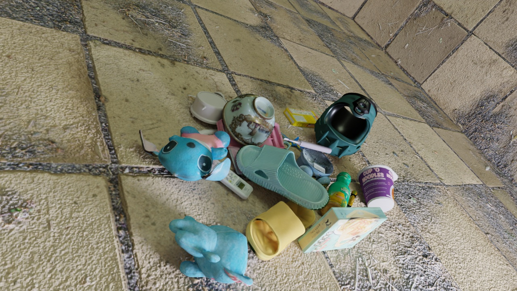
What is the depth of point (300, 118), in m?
1.39
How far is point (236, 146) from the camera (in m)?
1.07
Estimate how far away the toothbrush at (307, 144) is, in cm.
115.5
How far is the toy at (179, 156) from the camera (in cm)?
88.5
